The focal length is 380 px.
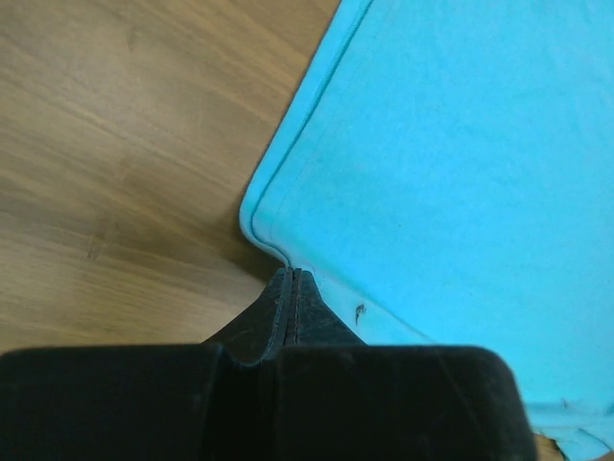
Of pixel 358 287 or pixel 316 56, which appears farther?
pixel 358 287

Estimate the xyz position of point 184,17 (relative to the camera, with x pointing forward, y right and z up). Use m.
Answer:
(0.177, -0.060, 0.104)

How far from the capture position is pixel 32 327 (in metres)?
0.172

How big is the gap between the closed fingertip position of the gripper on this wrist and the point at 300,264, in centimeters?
7.1

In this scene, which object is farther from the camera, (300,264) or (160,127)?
(300,264)

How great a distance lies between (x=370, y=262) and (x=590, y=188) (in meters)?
0.240

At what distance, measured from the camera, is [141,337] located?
0.634ft

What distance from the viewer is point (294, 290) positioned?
0.383 ft

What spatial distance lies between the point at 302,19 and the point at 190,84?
0.236 feet

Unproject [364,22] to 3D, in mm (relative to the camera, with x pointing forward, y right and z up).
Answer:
(216, 31, 123)

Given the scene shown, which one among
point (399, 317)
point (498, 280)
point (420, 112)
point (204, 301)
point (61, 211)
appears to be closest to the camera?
point (61, 211)

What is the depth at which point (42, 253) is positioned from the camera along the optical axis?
0.554 ft

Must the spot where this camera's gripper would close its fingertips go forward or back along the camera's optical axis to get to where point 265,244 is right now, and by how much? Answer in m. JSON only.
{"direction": "forward", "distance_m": 0.059}

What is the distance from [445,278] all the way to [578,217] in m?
0.161

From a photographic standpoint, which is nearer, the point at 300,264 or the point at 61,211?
the point at 61,211

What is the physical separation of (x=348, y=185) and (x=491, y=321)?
17.6 centimetres

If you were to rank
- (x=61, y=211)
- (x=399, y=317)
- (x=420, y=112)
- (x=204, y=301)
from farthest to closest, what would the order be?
(x=399, y=317) → (x=420, y=112) → (x=204, y=301) → (x=61, y=211)

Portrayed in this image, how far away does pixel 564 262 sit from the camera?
13.17 inches

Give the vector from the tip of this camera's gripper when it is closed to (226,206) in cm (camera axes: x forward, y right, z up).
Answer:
(5.2, -3.9, 3.2)

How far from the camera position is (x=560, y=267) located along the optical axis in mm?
333

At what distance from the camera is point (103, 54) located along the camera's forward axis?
0.544 feet

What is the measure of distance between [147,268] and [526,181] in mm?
281

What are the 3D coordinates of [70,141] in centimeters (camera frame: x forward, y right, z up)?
(16.6, -10.7, 4.2)

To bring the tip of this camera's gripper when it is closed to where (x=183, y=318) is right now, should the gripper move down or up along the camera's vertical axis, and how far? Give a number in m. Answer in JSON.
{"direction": "down", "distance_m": 0.028}

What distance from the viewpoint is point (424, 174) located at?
0.248m

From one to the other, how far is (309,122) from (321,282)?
0.094 meters

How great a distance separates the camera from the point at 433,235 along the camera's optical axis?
0.851ft
